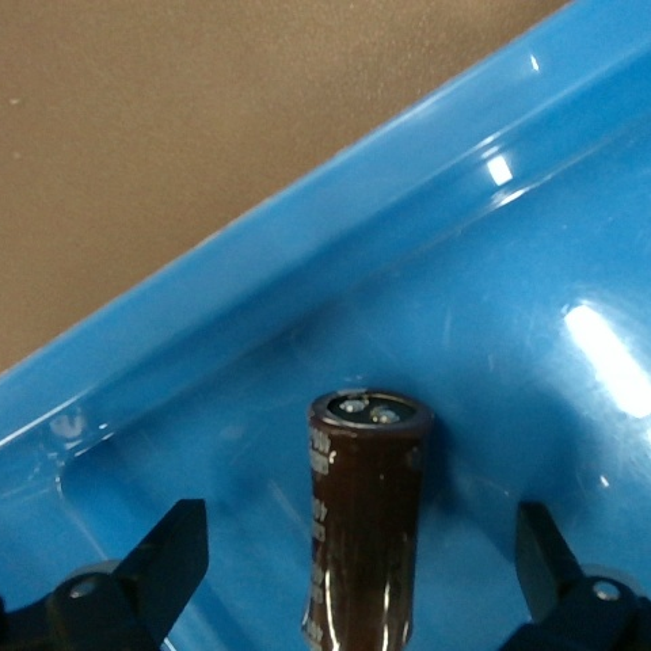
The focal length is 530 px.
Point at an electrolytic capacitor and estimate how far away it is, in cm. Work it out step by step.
Position in the image: (364, 522)
Edges: (313, 519), (418, 522)
Apparent span = √((418 - 313)² + (522 - 519)²) = 105 px
Real span ≈ 2.4 cm
Depth = focal length × real span / apparent span = 530 × 2.4 / 105 = 12.1 cm
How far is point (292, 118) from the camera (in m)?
0.129
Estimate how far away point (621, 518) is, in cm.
14.0
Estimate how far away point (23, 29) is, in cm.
13.1
